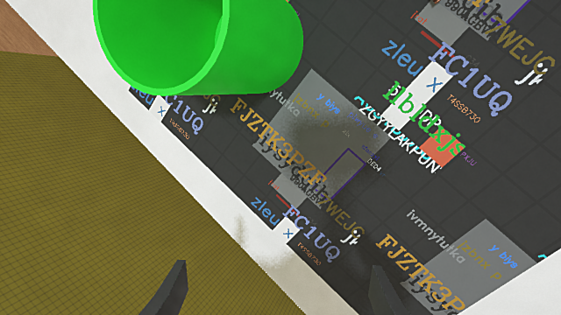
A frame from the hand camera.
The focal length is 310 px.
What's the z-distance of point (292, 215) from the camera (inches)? About 9.7 inches from the camera.
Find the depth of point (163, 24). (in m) Roughly 0.182 meters from the viewpoint.
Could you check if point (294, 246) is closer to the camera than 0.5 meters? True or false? true
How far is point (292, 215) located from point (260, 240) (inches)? Around 1.5 inches.
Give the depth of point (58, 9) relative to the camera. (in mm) 287 millimeters, roughly.
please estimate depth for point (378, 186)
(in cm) That's 21.8 centimeters.
